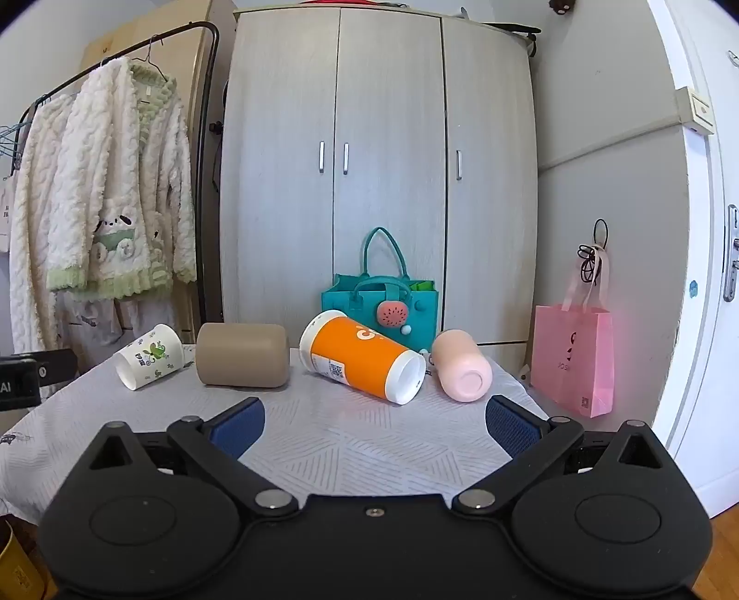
Which half, bottom or top, does the pink bag seen at x=573, y=336 occupy after the frame is given a three-quarter turn anticlockwise?
1. top 2. bottom
Answer: 2
Turning the image 90 degrees clockwise, in which half would the pink bag seen at x=573, y=336 land, top or bottom?
1. top 2. bottom
Answer: 2
